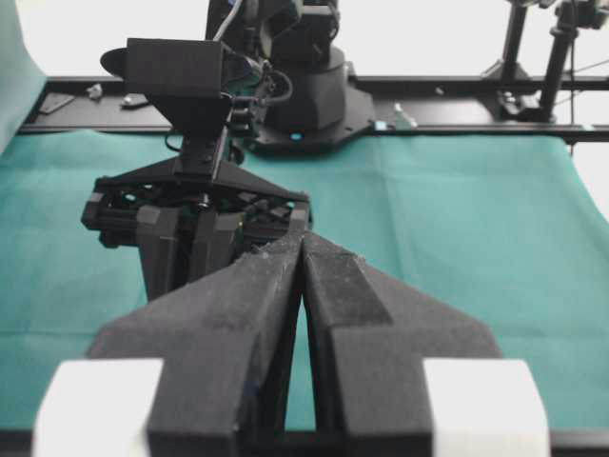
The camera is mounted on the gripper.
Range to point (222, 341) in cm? 5.8 cm
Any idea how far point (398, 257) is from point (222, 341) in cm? 48.2 cm
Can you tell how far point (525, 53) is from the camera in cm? 88.1 cm
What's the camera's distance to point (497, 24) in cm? 103.4 cm
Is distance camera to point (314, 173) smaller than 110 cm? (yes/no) yes
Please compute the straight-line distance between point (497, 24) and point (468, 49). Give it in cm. 10.8 cm
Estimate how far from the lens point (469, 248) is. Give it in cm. 54.4 cm
